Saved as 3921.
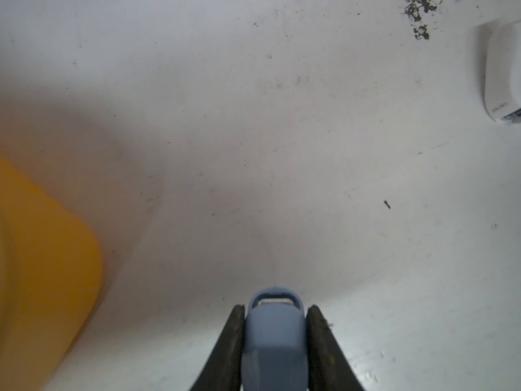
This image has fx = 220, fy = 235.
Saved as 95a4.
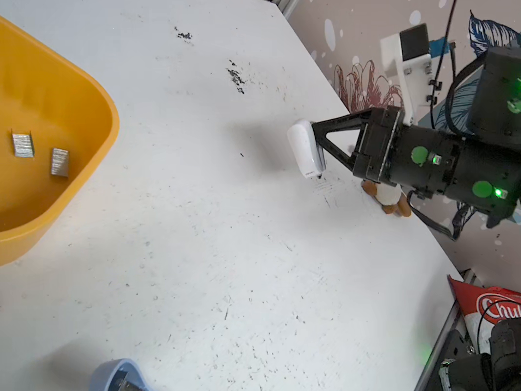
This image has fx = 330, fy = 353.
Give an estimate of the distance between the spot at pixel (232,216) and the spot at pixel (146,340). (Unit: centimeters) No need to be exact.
Going straight from the spot at pixel (232,216) to the spot at pixel (146,340) covers 16 centimeters.
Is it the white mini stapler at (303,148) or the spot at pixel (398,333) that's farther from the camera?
Out of the white mini stapler at (303,148) and the spot at pixel (398,333), the one further from the camera is the spot at pixel (398,333).
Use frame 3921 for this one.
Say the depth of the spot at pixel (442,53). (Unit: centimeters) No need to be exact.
The spot at pixel (442,53) appears at a camera distance of 15 centimeters.
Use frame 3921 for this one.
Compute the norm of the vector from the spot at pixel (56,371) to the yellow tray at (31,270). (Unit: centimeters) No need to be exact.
A straight line from the spot at pixel (56,371) to the yellow tray at (31,270) would be 9 centimeters long.
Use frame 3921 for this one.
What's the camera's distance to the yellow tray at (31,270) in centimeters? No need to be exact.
The yellow tray at (31,270) sits 10 centimeters from the camera.
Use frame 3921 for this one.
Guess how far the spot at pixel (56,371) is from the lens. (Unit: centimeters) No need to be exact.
Along the camera's viewing axis, the spot at pixel (56,371) is 15 centimeters out.
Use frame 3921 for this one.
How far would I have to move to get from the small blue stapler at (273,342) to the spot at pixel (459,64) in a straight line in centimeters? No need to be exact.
The vector from the small blue stapler at (273,342) to the spot at pixel (459,64) has a length of 21 centimeters.
